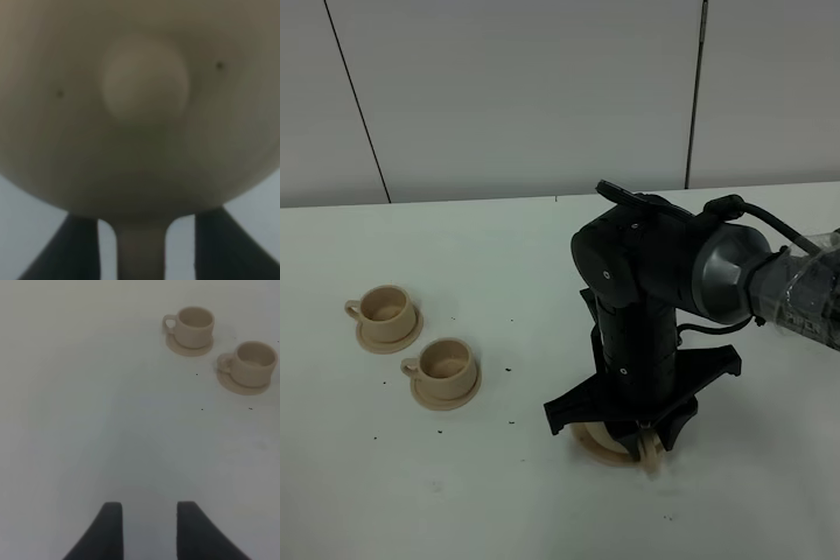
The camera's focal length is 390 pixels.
How much space is there between your fingertips and the loop handle seen at 140,262?
2.2 centimetres.
